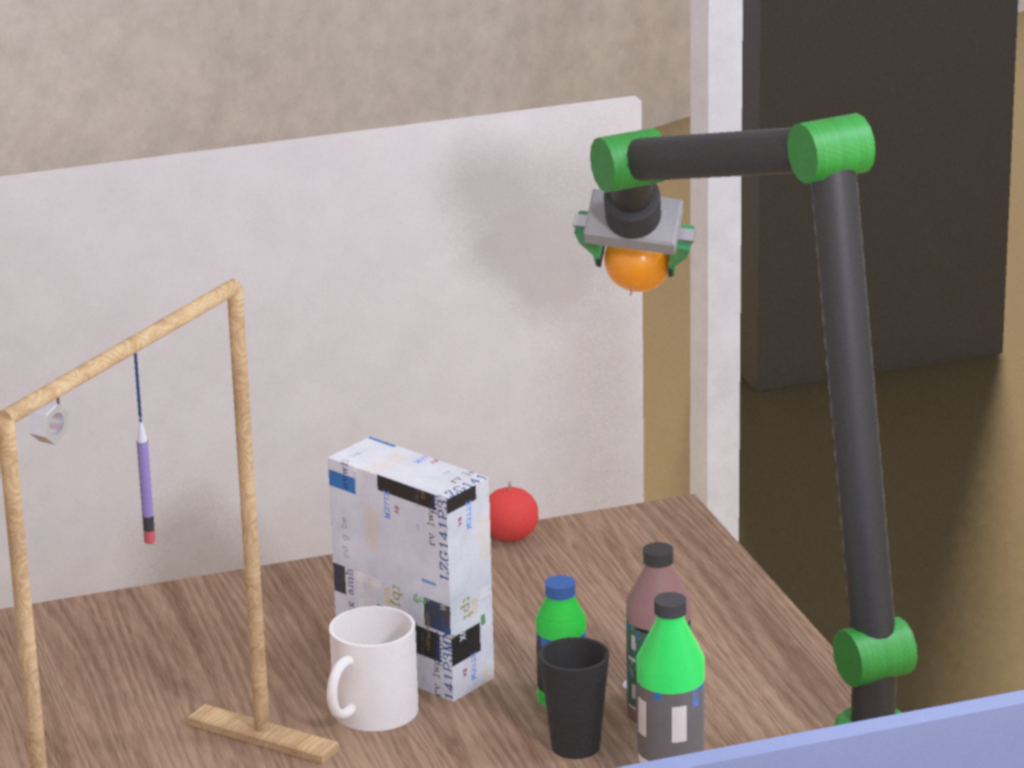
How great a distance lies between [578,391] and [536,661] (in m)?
0.633

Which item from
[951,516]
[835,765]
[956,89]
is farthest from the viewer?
[956,89]

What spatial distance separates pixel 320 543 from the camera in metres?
3.644

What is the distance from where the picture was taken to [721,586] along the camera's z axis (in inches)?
131.24

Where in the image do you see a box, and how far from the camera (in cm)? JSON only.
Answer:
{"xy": [417, 555], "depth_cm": 308.0}

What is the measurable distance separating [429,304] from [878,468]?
31.82 inches

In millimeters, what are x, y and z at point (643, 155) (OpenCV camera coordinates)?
(129, -223, 3047)

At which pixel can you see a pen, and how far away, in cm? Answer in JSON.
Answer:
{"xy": [145, 485], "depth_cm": 279.6}

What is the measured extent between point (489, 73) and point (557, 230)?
3038mm

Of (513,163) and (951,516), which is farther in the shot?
(951,516)

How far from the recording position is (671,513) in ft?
11.479

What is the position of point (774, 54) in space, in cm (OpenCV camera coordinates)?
(45.2, -56.7, 536.3)

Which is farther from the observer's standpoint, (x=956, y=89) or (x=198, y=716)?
(x=956, y=89)

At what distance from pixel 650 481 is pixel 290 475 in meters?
1.756

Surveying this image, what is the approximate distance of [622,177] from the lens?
307.2 cm

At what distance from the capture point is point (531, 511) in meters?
3.419

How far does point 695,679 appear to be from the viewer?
9.454 feet

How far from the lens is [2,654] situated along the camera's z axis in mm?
3230

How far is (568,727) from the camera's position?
2992 mm
